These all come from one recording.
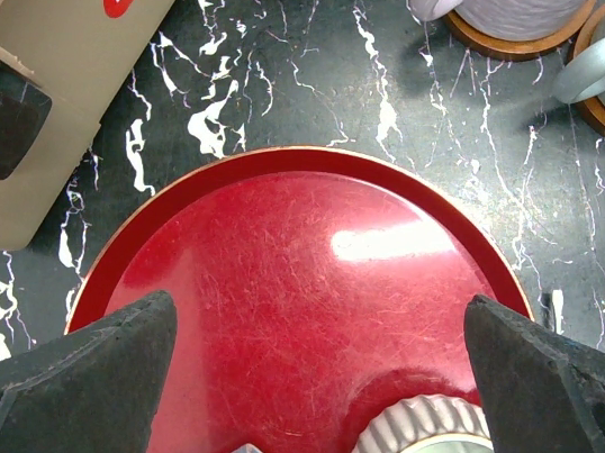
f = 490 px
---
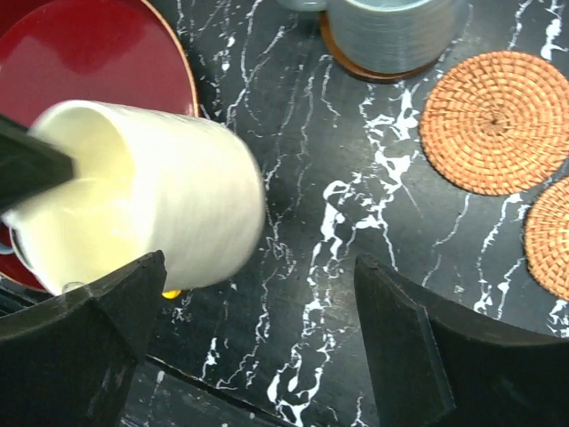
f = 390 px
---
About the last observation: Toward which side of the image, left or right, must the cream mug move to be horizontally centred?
Right.
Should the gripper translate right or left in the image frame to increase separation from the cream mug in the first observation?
Left.
